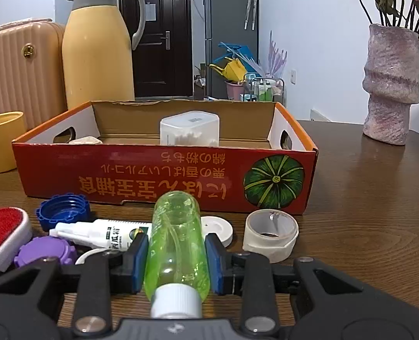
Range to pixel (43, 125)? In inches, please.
approx. 13.1 inches
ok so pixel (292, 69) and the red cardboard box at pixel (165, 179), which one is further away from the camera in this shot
pixel (292, 69)
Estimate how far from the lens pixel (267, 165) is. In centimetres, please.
approx. 26.2 centimetres
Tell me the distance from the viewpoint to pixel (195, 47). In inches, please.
approx. 170.2 inches
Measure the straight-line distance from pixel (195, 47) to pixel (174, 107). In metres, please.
approx. 4.266 metres
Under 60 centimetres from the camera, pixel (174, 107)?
yes
